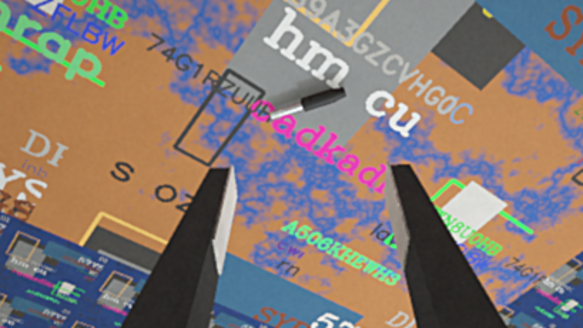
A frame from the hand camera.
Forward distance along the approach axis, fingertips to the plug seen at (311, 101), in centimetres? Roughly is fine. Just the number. 9
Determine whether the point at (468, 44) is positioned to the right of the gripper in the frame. Yes
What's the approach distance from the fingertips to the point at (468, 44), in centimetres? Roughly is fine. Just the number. 9
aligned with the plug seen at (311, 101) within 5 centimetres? Yes
